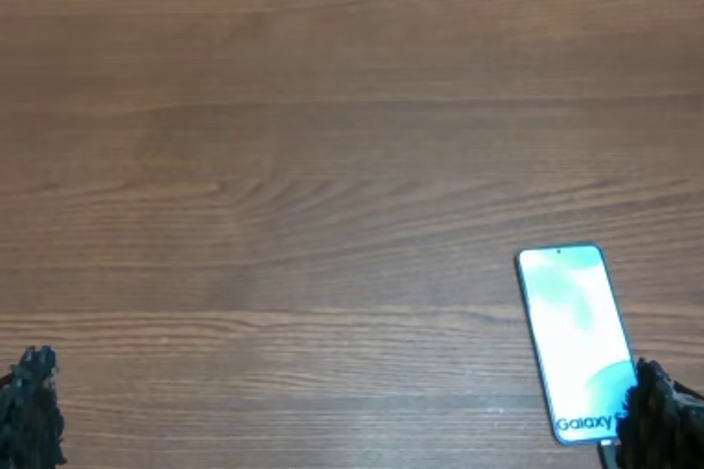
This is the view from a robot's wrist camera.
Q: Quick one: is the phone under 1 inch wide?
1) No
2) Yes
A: 1) No
